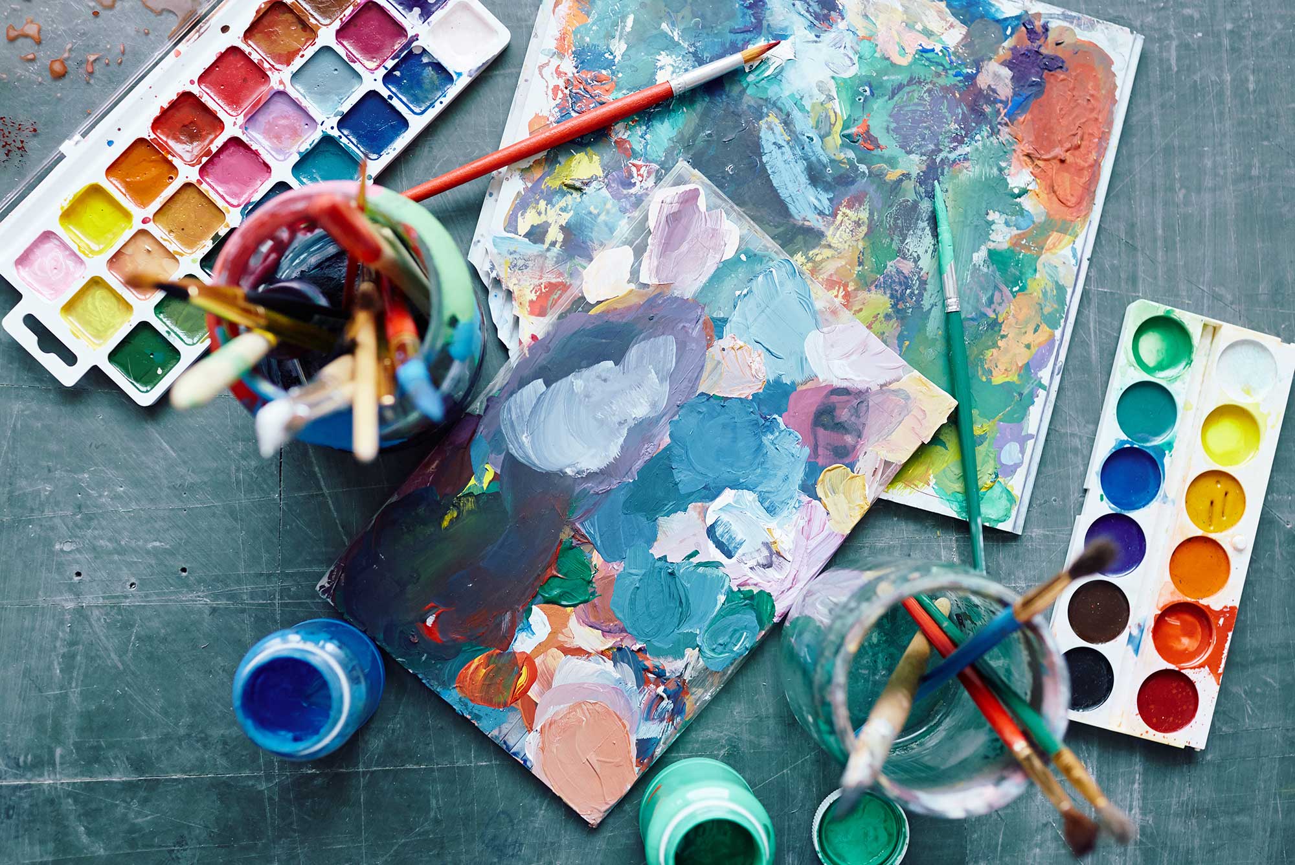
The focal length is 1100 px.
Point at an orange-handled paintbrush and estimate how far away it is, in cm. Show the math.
Position in the image: (588, 120)
Edge pixels: (406, 196), (779, 40)
Size in the image = sqrt((779 - 406)^2 + (196 - 40)^2) = 404 px
Actual size ≈ 17.0 cm
Distance = focal length * actual size / size in the image = 1100 * 17.0 / 404 = 46.3 cm
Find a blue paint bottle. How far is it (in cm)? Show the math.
Position in the image: (307, 688)
Edge pixels: (242, 727), (377, 648)
Size in the image = sqrt((377 - 242)^2 + (727 - 648)^2) = 156 px
Actual size ≈ 6.2 cm
Distance = focal length * actual size / size in the image = 1100 * 6.2 / 156 = 43.7 cm
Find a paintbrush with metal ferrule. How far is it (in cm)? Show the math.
Position in the image: (958, 376)
Edge pixels: (939, 185), (981, 570)
Size in the image = sqrt((981 - 939)^2 + (570 - 185)^2) = 387 px
Actual size ≈ 16.4 cm
Distance = focal length * actual size / size in the image = 1100 * 16.4 / 387 = 46.6 cm
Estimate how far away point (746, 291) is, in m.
0.464
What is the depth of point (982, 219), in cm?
47.8
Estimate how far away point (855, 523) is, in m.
0.461
